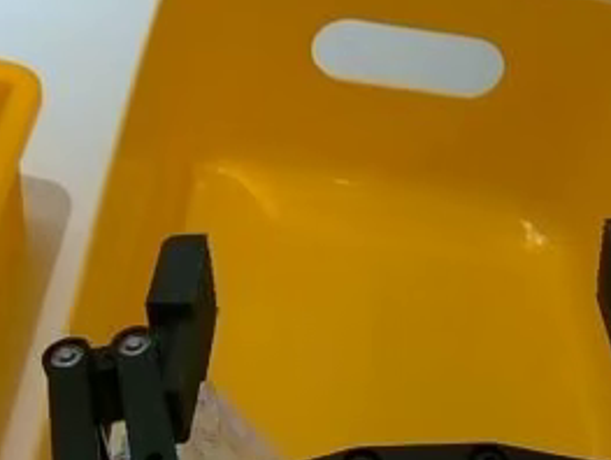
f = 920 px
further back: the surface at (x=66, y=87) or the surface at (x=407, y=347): the surface at (x=66, y=87)
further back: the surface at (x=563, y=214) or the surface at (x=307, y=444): the surface at (x=563, y=214)
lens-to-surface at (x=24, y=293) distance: 366 millimetres
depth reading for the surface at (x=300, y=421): 351 millimetres
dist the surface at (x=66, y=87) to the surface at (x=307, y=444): 210 millimetres
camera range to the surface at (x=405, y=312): 389 millimetres
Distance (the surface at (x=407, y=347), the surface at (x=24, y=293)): 152 millimetres
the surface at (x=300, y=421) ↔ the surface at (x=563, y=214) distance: 156 millimetres
